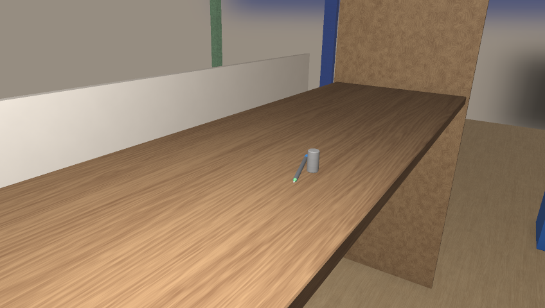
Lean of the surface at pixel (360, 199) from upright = 90°
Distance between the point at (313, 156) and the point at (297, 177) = 5.4 centimeters
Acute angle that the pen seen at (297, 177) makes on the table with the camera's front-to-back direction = 14°
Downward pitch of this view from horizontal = 20°
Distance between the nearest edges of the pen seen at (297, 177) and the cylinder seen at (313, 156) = 0.7 centimeters
